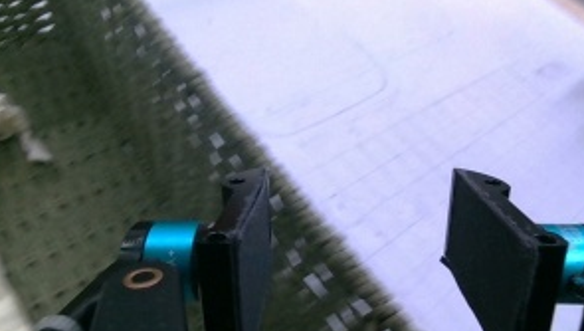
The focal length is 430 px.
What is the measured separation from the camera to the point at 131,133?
10.21 inches

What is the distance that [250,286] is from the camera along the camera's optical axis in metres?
0.081

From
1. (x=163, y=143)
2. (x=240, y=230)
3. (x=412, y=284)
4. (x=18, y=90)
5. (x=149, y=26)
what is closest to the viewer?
(x=240, y=230)

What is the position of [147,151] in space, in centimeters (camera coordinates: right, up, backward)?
(-8.1, 0.8, -24.7)

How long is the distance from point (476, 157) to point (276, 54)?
0.186 m

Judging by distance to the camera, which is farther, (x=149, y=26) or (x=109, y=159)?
(x=109, y=159)

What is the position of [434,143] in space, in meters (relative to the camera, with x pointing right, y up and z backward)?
(0.114, 0.017, -0.338)

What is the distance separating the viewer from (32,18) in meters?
0.303

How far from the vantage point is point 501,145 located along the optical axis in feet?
1.162

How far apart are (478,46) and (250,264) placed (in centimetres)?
43.9

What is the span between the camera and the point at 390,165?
31.5 cm

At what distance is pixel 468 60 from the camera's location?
0.423 meters

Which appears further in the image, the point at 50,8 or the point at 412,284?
the point at 50,8

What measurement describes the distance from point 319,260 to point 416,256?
158 mm

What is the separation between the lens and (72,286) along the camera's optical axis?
21.5cm

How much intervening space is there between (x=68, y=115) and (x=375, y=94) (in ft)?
0.747

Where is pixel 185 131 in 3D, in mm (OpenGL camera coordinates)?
(-45, 14, -185)

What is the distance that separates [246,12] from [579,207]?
32.6 centimetres

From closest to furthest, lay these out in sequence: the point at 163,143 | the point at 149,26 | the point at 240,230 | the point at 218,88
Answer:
the point at 240,230 < the point at 149,26 < the point at 163,143 < the point at 218,88

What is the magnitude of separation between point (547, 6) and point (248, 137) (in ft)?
1.823

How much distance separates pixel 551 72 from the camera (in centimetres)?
44.3

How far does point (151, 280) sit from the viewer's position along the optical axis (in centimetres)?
7.0
